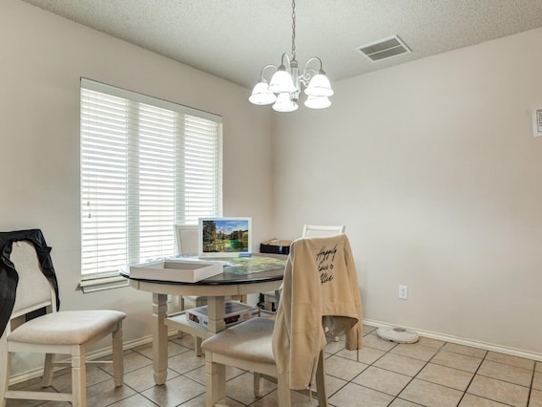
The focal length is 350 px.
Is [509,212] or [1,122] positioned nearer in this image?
[1,122]

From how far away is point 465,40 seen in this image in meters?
2.70

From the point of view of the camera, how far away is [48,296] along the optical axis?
86.2 inches

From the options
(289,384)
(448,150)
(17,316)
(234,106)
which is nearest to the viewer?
(289,384)

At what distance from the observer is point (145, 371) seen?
2390 mm

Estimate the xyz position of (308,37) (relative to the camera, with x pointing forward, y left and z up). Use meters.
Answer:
(2.70, -0.30, 1.29)

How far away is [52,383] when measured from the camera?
7.24ft

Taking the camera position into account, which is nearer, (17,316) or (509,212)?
(17,316)

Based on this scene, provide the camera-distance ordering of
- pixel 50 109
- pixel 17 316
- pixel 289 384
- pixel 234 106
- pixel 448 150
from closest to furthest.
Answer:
1. pixel 289 384
2. pixel 17 316
3. pixel 50 109
4. pixel 448 150
5. pixel 234 106

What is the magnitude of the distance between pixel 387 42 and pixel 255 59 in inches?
45.0

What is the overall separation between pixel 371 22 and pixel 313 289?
79.7 inches

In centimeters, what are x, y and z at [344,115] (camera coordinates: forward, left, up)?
(350, -75, 90)

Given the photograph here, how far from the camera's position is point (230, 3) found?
227 centimetres

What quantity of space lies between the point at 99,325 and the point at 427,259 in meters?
2.54

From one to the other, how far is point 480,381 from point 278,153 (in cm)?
284

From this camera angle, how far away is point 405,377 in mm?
2245

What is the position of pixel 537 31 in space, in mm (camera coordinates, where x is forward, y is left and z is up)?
(2495, -1974, 1274)

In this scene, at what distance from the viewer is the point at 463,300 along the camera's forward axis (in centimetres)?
280

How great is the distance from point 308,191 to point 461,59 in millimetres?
1842

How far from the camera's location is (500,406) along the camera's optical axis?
1889mm

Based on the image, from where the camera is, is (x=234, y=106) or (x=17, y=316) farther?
(x=234, y=106)

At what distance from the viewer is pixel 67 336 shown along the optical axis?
69.3 inches

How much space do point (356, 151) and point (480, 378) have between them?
83.2 inches
